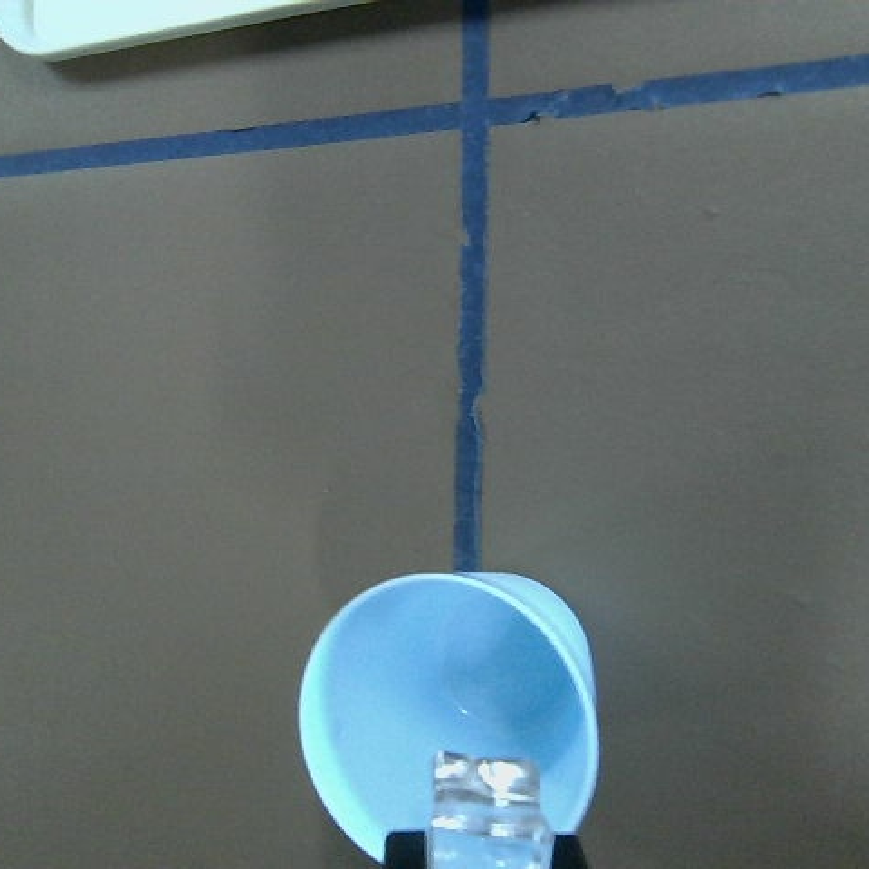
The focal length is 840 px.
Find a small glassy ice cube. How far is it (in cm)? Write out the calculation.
Location: (487, 824)
Edges: (433, 810), (538, 810)
Size in pixels = 538 - 433 = 105 px
Physical size ≈ 2.0 cm
Depth = focal length × physical size / size in pixels = 840 × 2.0 / 105 = 16.0 cm
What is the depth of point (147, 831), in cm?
33.2
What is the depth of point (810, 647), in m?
0.259
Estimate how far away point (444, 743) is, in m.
0.266
